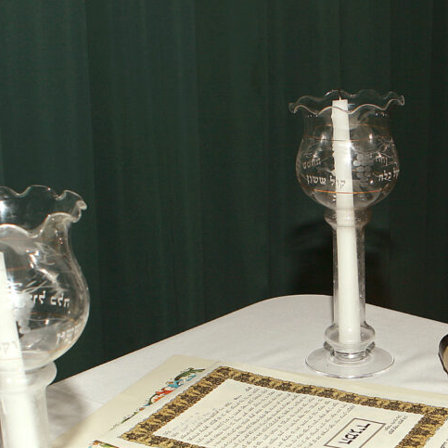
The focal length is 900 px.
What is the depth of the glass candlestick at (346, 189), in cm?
101.4
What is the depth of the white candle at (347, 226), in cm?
102.7
